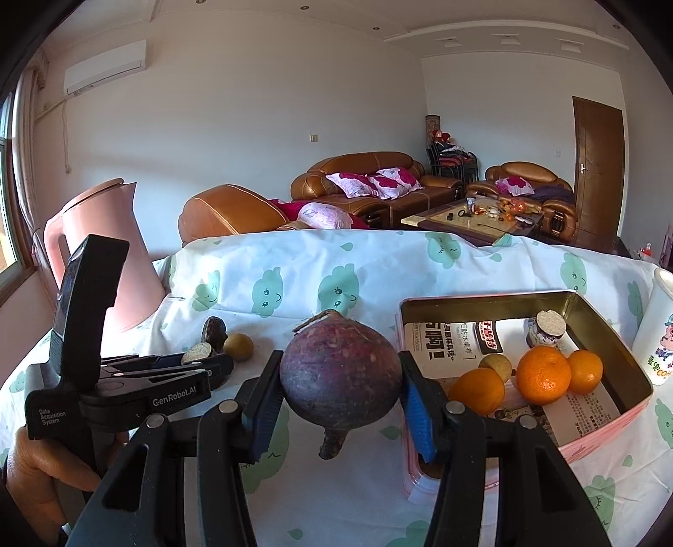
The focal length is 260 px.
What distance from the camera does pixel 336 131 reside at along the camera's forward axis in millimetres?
2643

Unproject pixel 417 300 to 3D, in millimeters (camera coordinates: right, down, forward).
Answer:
(64, 9, 207)

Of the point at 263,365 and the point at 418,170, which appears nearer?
the point at 263,365

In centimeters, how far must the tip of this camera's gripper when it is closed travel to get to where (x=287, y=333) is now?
13.4

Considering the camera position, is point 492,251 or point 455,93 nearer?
point 492,251

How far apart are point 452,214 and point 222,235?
4.816ft

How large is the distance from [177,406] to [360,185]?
2.397 m

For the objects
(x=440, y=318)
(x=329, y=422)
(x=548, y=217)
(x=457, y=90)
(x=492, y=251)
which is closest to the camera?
(x=329, y=422)

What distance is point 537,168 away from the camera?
2.521m

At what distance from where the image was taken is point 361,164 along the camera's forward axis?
2.719 metres

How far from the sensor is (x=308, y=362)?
9.4 cm

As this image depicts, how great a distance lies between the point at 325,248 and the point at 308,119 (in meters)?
2.773

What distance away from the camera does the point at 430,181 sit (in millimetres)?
3070

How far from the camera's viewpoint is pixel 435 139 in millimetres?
3402

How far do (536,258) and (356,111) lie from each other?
3349mm

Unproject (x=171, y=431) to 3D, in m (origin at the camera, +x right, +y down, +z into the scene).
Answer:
(-0.054, 0.045, 0.061)

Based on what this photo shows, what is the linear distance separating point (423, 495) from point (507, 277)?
8.72 inches

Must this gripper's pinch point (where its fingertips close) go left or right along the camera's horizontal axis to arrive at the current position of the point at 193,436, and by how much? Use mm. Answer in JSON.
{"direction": "left", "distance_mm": 46}

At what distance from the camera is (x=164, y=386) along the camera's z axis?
0.107 metres

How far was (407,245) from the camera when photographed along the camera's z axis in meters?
0.274

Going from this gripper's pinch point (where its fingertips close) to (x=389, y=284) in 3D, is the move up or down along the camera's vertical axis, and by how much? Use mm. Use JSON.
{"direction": "up", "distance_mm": 42}

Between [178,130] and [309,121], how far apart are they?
1.408 meters

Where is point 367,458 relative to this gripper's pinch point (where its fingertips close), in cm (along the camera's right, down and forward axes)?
(1.7, 7.1, 1.0)

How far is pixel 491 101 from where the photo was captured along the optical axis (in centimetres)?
270.7

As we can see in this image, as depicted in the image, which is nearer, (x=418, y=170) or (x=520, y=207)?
(x=520, y=207)

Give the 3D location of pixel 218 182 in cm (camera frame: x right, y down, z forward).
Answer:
(-110.0, -97.8, 203.1)

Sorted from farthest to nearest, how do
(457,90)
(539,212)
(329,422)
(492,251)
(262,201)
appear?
(457,90)
(539,212)
(262,201)
(492,251)
(329,422)
